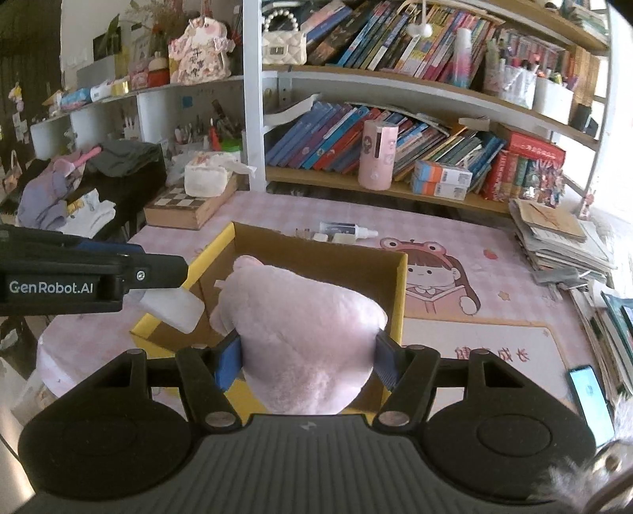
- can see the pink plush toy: True.
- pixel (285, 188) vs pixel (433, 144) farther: Pixel (285, 188).
